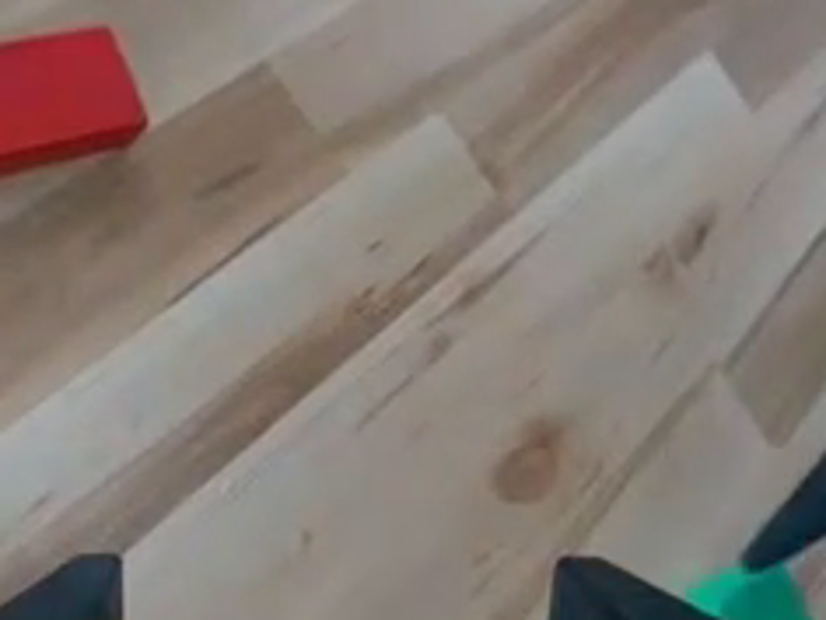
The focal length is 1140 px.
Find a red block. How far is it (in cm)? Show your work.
Position in the image: (15, 106)
Edges: (5, 43), (34, 166)
Apparent size = sqrt((34 - 5)**2 + (166 - 43)**2) = 126 px
Physical size ~ 3.3 cm
Depth = focal length * physical size / apparent size = 1140 * 3.3 / 126 = 29.9 cm
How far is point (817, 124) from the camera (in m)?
0.48
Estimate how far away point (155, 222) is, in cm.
32.4
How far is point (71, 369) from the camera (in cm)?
30.2
